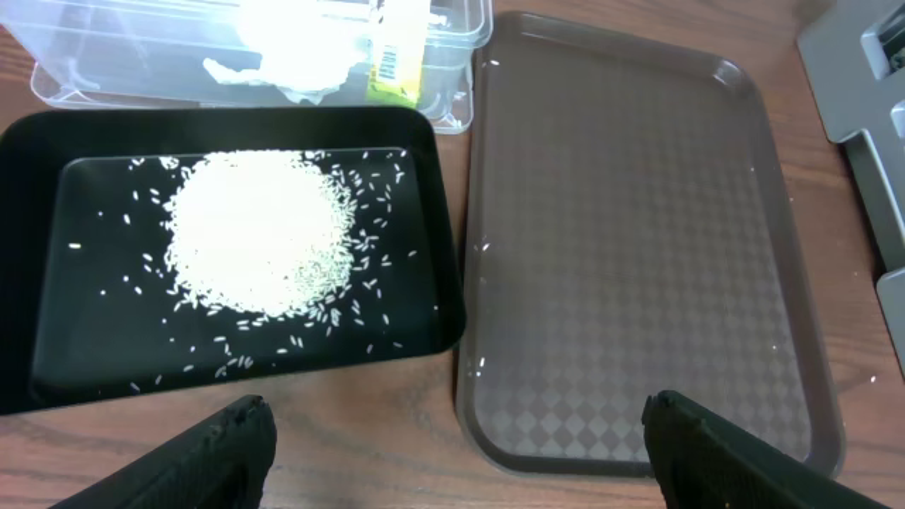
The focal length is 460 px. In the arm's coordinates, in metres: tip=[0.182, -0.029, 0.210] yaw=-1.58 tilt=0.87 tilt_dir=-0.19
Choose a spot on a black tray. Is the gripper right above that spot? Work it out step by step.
Black tray: at (89, 351)
Spot straight below the gripper: (380, 437)
Gap right in the picture ≈ -0.180 m
Gap up in the picture ≈ 0.045 m
Picture right, in the arm's axes = (cos(yaw), sin(yaw)) = (cos(-1.58), sin(-1.58)) = (-0.009, -1.000)
Picture up, in the arm's axes = (-sin(yaw), cos(yaw)) = (1.000, -0.009)
Move = gap right × picture right + gap up × picture up = -0.180 × (-0.009, -1.000) + 0.045 × (1.000, -0.009) = (0.047, 0.180) m
New position = tip + move = (0.182, -0.029) + (0.047, 0.180) = (0.229, 0.151) m
Distance to move = √(0.047² + 0.180²) = 0.186 m
Lined up (within 0.02 m)? 0.186 ≥ 0.02, so no
